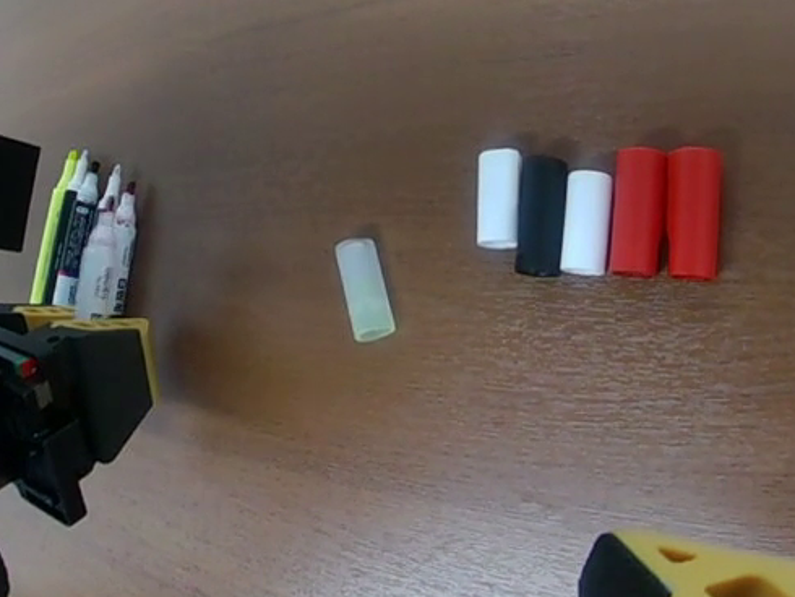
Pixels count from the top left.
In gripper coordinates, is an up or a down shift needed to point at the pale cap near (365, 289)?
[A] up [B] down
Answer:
B
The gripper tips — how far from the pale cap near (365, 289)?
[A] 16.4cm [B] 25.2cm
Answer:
A
